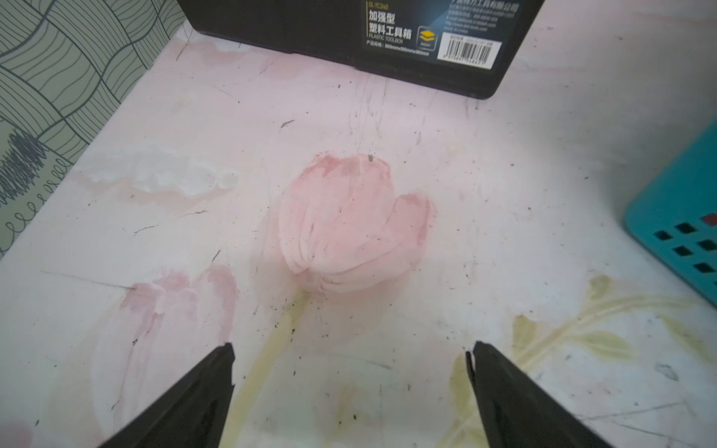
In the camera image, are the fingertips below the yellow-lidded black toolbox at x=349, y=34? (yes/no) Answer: yes
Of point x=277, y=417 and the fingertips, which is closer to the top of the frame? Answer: the fingertips
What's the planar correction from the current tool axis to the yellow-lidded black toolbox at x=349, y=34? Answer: left 0.3 centimetres and up 12.2 centimetres
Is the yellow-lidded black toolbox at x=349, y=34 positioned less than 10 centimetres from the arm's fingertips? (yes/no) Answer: no
